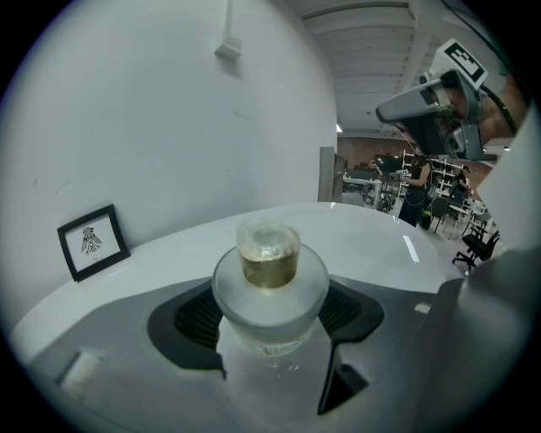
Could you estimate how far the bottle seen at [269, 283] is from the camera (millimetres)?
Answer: 77 millimetres
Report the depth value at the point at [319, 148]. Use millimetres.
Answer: 1085 millimetres
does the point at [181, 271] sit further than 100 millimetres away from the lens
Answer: Yep
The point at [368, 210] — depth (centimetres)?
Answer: 35.7 centimetres
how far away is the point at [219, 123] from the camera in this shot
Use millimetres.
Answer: 328 millimetres
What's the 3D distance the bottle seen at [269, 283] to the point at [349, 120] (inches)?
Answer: 226.9 inches
